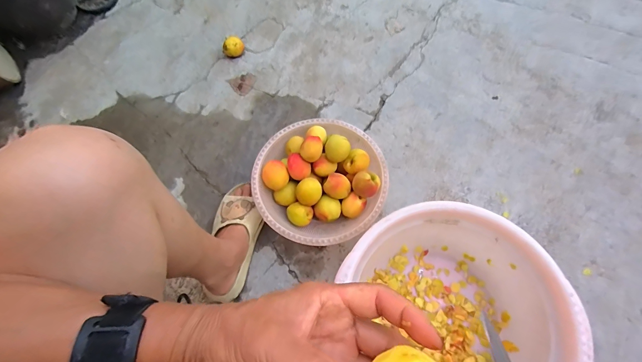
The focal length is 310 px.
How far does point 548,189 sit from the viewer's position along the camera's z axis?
70.0 cm

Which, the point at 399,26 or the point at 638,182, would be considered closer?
the point at 638,182

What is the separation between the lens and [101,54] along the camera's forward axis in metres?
0.869

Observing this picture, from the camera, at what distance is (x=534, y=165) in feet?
2.370

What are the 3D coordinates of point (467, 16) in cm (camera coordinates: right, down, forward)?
(42.1, -47.3, 89.8)

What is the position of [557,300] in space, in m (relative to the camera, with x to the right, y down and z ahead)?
(0.377, 0.191, 0.497)

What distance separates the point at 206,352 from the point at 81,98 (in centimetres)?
90.0

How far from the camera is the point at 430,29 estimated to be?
2.919 feet

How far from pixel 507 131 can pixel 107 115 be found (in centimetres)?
101.1

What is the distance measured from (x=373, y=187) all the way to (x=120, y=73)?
74.1 cm

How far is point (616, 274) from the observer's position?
0.629 m

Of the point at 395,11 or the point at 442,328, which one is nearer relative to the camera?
the point at 442,328

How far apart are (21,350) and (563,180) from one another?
35.39 inches

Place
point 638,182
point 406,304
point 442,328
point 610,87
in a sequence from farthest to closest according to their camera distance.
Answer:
1. point 610,87
2. point 638,182
3. point 442,328
4. point 406,304

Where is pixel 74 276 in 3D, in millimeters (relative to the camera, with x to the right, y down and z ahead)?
(-186, 72, 234)

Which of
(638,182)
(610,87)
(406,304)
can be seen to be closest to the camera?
(406,304)

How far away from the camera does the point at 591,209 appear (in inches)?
26.80

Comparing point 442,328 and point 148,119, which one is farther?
point 148,119

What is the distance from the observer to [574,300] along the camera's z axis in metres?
0.485

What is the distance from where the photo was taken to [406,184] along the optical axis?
722mm

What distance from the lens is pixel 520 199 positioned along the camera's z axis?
69.3 centimetres

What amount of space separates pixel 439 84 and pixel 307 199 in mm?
479

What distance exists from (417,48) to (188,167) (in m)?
0.686
